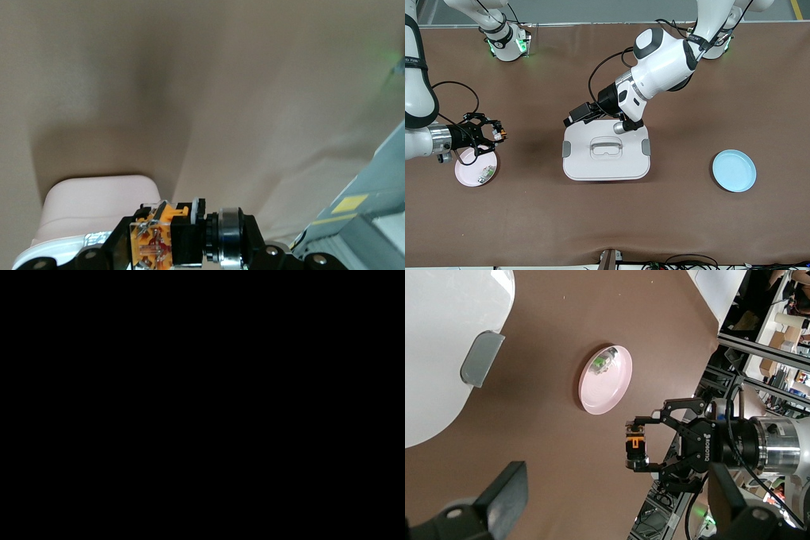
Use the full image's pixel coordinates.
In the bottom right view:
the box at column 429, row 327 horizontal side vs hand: Left.
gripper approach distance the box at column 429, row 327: 5.2 inches.
